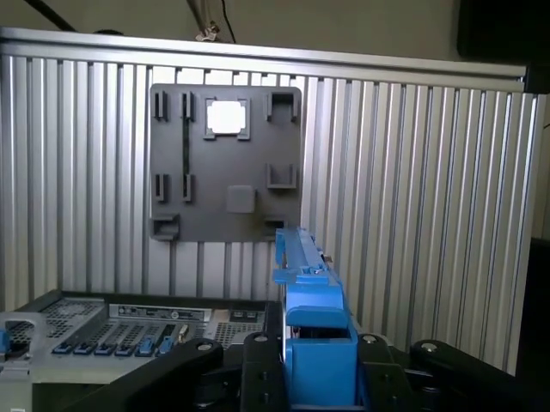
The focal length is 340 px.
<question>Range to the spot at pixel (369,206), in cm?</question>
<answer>50.2 cm</answer>
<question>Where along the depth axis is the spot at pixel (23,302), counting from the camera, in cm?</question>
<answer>47.0 cm</answer>
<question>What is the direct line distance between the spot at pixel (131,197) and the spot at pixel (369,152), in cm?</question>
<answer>34.5 cm</answer>
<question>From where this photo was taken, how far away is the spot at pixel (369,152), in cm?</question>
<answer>49.8 cm</answer>
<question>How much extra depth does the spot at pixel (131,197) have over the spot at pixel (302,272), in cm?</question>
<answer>32.9 cm</answer>
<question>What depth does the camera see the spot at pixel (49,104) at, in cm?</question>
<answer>45.9 cm</answer>
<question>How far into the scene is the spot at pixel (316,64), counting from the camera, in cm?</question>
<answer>48.9 cm</answer>
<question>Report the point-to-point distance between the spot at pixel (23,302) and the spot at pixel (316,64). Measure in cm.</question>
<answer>53.4 cm</answer>
